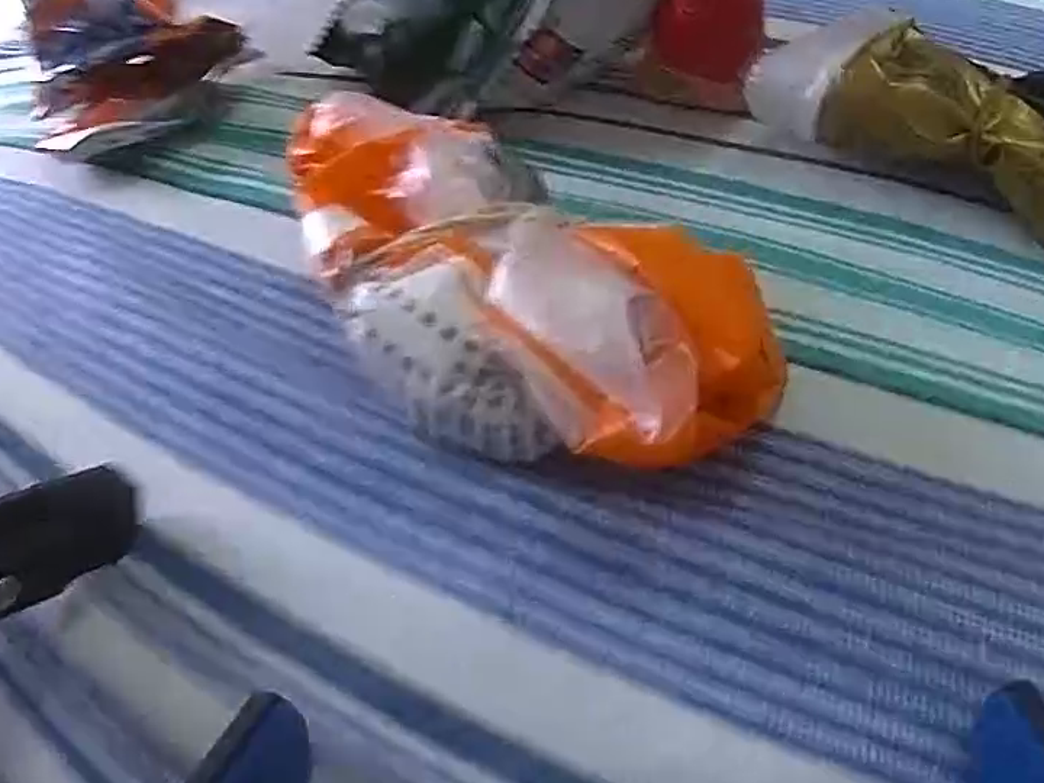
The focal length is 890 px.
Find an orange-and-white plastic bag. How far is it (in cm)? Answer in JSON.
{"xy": [525, 334], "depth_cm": 12.9}
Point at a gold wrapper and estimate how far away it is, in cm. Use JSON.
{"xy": [911, 97], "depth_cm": 16.6}
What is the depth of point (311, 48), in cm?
24.1
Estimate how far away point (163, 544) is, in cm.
14.5
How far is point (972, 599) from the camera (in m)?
0.126
